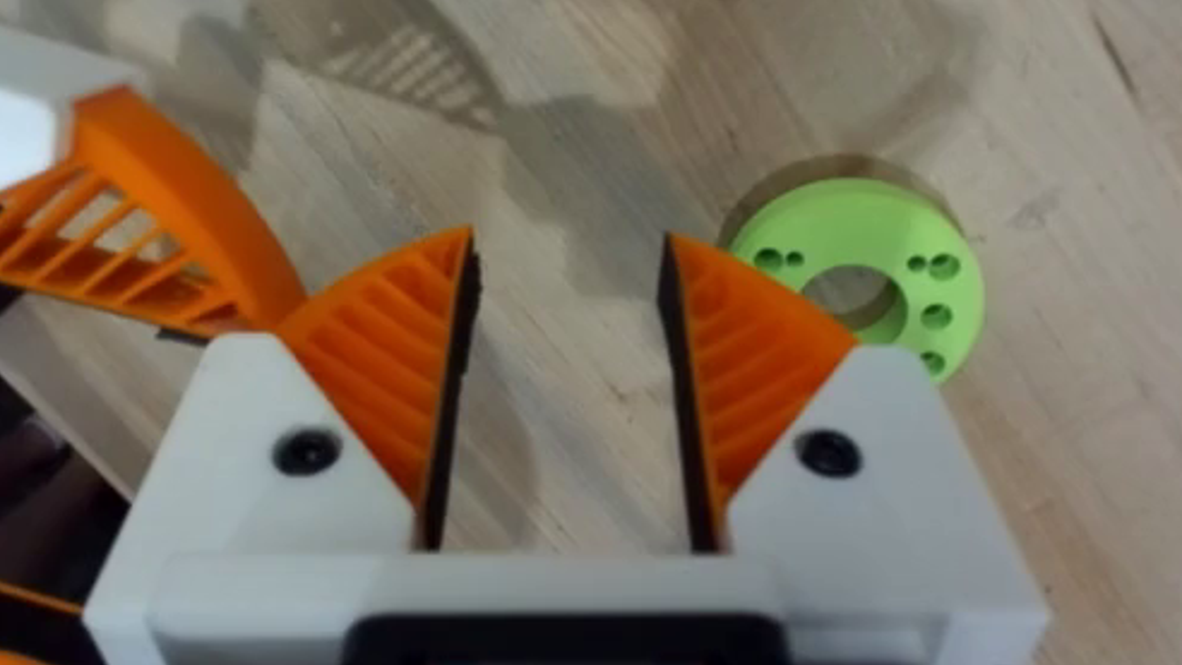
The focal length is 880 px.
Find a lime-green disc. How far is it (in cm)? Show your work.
Location: (851, 222)
Endpoints: (783, 195), (978, 327)
Apparent span = sqrt((978 - 783)^2 + (327 - 195)^2) = 235 px
Actual span: about 8.2 cm
Depth = focal length * actual span / apparent span = 880 * 8.2 / 235 = 30.7 cm
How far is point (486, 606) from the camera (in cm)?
10.3
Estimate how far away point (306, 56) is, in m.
0.325
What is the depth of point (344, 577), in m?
0.105
